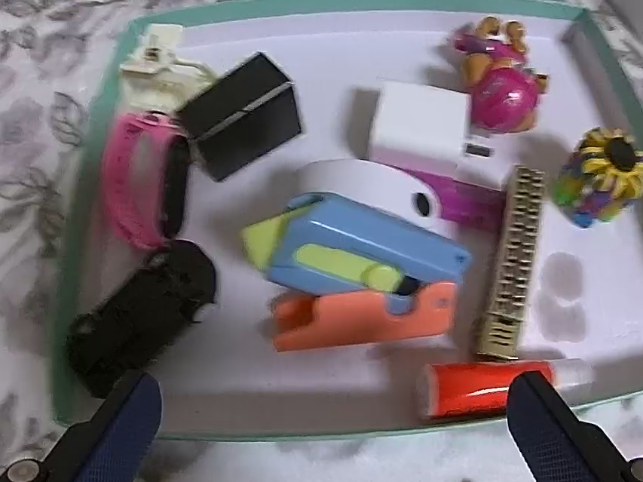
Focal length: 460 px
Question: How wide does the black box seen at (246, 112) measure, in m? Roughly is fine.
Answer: 0.05

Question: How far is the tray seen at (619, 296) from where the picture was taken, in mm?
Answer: 193

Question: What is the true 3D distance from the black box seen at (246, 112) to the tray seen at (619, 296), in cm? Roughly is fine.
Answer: 20

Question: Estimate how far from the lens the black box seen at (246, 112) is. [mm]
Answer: 193

